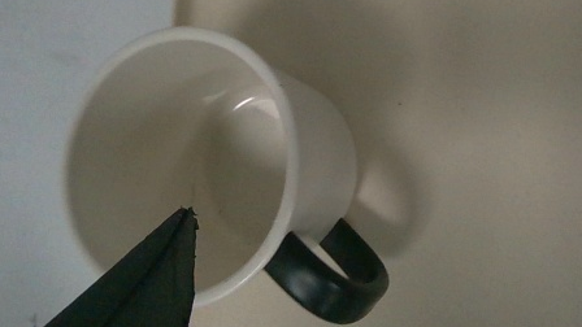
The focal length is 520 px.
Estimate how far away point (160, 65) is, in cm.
19.6
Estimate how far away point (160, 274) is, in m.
0.08
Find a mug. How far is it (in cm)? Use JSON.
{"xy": [189, 122], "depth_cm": 25.2}
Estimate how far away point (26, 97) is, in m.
0.30
